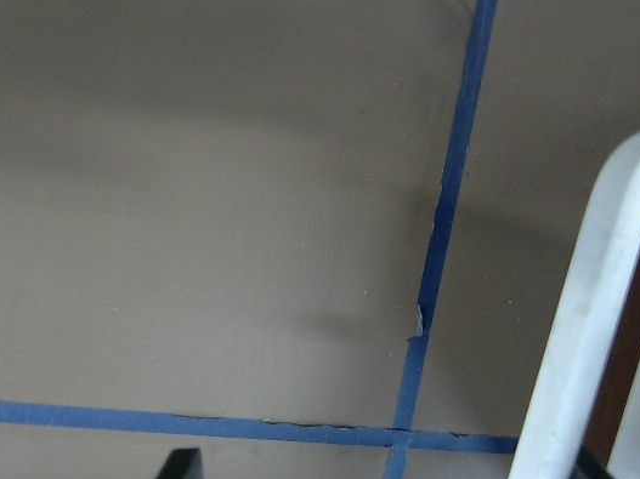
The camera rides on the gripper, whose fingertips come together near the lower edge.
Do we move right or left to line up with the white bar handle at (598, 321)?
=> right
